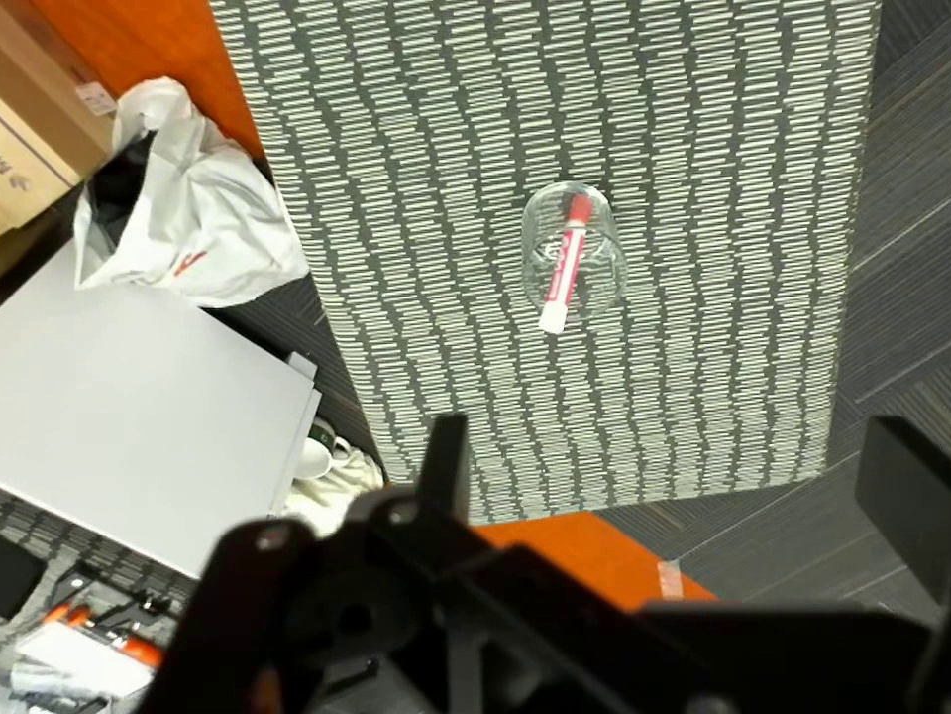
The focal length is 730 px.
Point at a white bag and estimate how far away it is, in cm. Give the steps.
Position in the image: (209, 244)
Opposite edges: (183, 295), (209, 120)
Size in the image = √((209 - 183)² + (295 - 120)²) = 177 px
True size ≈ 26.9 cm
Distance = focal length · true size / size in the image = 730 · 26.9 / 177 = 110.9 cm
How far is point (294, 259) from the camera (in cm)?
112.9
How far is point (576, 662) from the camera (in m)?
0.08
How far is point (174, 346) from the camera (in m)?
1.13
